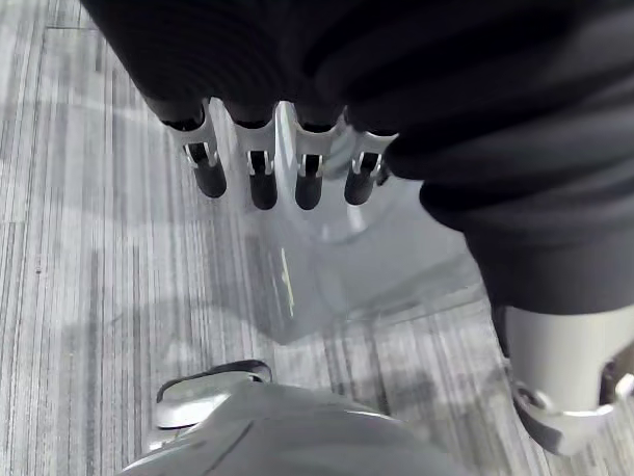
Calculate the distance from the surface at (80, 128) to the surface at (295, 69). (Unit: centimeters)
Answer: Best guess: 76 cm.
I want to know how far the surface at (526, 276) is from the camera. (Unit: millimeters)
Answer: 61 mm from the camera.
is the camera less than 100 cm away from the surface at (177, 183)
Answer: yes
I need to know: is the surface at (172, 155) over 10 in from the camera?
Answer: yes
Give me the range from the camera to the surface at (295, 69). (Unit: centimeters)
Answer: It's roughly 7 cm from the lens.
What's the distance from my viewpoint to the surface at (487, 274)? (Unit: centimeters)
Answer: 7 cm from the camera.
